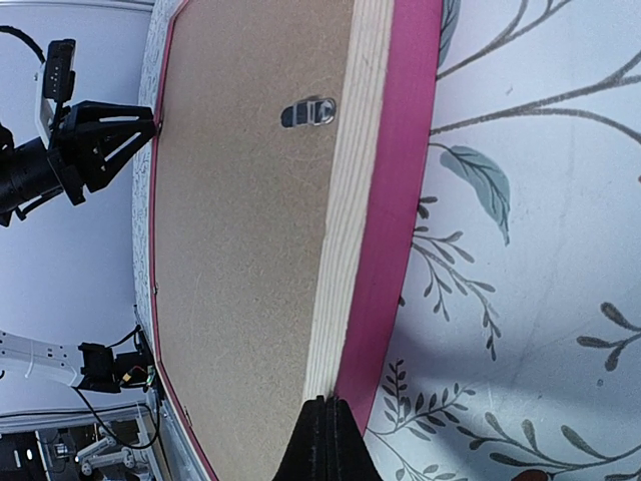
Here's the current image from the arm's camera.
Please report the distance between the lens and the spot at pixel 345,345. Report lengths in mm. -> 91 millimetres
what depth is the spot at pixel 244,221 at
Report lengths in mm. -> 164 millimetres
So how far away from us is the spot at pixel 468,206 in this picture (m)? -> 0.077 metres
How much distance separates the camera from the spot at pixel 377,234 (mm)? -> 88 millimetres
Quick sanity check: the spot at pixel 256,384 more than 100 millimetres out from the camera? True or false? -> True
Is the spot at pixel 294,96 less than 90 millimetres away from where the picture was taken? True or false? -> False
